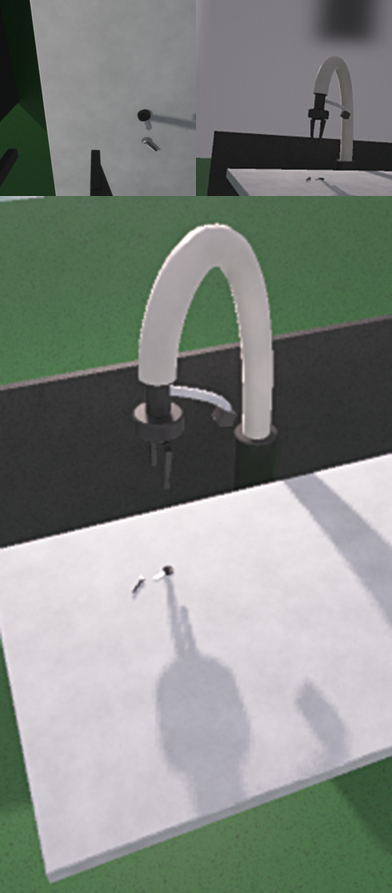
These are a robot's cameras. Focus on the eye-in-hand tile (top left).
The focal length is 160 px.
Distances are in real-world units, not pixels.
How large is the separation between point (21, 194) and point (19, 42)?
1.21 metres

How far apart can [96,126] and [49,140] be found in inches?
3.24

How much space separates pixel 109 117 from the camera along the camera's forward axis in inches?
9.68

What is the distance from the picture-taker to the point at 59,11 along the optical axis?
182 mm

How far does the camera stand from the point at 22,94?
90.9 centimetres

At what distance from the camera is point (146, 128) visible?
0.25m

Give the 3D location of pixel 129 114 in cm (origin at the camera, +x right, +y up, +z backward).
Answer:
(5.0, -2.6, -24.5)

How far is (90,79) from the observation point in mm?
218

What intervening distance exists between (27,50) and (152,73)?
769 millimetres

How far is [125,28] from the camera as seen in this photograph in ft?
0.63

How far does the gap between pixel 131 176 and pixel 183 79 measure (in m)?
0.20

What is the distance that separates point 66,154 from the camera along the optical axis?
0.27 m

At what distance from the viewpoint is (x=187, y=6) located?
186 millimetres

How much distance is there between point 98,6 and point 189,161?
0.30 metres

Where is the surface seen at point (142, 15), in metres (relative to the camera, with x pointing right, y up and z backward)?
(0.053, 0.098, -0.188)

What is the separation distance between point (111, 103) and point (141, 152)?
116 mm

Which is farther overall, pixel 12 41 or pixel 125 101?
pixel 12 41

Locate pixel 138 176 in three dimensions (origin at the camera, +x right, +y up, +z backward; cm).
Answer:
(7.9, -15.4, -30.5)

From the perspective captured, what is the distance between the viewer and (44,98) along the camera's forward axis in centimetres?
22.7
